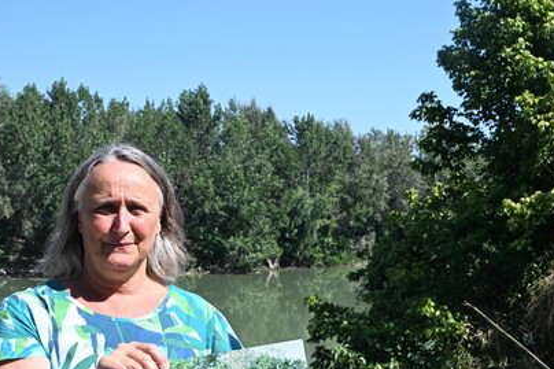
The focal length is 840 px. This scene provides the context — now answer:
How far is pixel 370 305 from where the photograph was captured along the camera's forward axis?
11713 millimetres

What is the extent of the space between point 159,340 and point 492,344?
26.7 feet

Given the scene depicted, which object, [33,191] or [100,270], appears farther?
[33,191]

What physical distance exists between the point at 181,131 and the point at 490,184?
35785mm

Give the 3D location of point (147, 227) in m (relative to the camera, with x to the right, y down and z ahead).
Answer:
(-0.28, 0.09, 1.83)

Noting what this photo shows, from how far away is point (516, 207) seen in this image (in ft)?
31.6

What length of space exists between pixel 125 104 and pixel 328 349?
40.1m

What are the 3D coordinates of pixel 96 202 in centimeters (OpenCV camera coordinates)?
(-38, 4, 180)

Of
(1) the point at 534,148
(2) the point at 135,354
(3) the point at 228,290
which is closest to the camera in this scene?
(2) the point at 135,354

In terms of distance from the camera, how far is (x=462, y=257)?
1071 cm

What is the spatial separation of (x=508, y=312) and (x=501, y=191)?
156 cm

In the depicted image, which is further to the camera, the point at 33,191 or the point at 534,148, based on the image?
the point at 33,191

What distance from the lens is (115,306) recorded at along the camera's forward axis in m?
1.81

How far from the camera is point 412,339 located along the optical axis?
33.1 feet

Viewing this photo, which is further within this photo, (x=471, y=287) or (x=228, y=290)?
(x=228, y=290)

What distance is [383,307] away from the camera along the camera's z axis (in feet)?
36.1

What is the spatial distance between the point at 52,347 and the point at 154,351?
0.25 m

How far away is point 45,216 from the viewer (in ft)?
132

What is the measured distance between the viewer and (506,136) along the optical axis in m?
10.6

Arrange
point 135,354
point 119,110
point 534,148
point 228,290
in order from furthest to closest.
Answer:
1. point 119,110
2. point 228,290
3. point 534,148
4. point 135,354

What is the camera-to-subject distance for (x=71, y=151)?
134 feet

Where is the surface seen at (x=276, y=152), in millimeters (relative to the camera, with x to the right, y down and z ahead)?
(-13, -1819, 49235)

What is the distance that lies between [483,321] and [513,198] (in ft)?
5.41
